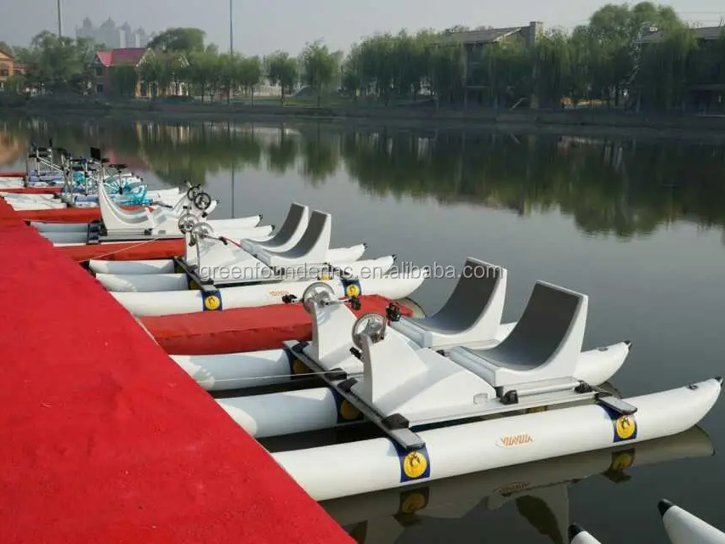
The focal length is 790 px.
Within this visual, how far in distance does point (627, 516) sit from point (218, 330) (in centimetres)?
372

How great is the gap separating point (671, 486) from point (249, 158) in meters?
26.7

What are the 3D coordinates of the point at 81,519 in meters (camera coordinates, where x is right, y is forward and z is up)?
(-1.27, 3.53, -1.12)

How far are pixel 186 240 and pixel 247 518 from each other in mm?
6110

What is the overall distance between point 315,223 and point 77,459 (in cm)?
601

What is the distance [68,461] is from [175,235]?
7.63 m

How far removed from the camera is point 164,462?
4.09 m

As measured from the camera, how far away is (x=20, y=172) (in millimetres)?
20150

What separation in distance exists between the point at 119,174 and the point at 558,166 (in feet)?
58.8

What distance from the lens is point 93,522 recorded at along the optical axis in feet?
11.5

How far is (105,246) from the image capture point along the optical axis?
10.3m

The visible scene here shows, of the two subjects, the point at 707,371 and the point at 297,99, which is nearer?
the point at 707,371

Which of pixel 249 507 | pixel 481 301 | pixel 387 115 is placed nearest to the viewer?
pixel 249 507

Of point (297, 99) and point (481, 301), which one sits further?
point (297, 99)

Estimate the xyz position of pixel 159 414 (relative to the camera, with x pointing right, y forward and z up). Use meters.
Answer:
(-1.21, 4.66, -0.85)

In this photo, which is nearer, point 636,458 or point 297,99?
point 636,458

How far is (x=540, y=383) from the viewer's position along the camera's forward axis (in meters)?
5.84

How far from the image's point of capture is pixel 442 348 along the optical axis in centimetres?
659

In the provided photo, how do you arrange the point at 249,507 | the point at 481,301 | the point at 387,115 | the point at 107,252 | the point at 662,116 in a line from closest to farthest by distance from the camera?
the point at 249,507 → the point at 481,301 → the point at 107,252 → the point at 662,116 → the point at 387,115

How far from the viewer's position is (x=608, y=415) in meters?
5.76

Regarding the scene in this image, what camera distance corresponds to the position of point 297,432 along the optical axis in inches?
228

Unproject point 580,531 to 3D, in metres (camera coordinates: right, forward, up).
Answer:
(1.14, 4.15, -1.36)

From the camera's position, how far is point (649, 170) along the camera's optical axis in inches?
1088
